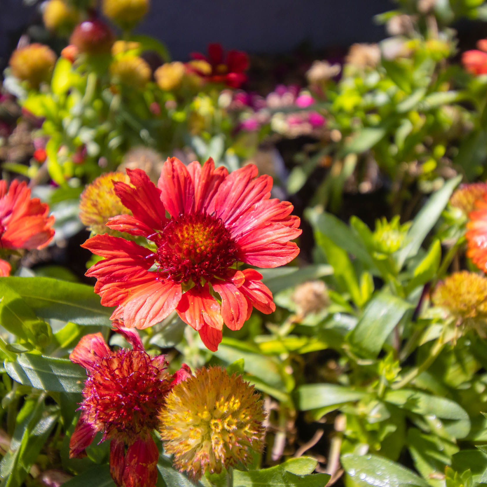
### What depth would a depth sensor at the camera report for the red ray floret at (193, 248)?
Somewhere near 17.5 centimeters.

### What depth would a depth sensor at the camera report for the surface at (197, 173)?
Somewhere near 18.9 centimeters.

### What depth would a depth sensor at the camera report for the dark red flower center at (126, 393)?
Somewhere near 16.7 centimeters.

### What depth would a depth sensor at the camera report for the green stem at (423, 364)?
Somewhere near 22.2 centimeters.

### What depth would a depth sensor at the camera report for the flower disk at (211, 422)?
Somewhere near 15.5 centimeters.

